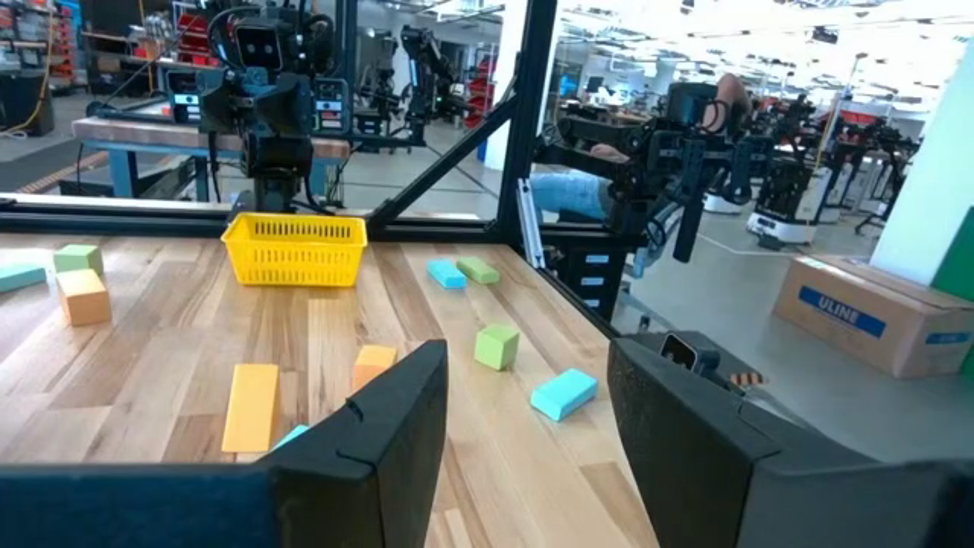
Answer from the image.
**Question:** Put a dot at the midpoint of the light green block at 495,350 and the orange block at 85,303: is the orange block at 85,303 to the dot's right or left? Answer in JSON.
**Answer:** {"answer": "left"}

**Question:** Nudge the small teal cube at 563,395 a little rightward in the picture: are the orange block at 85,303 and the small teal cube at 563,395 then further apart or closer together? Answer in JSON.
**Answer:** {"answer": "further apart"}

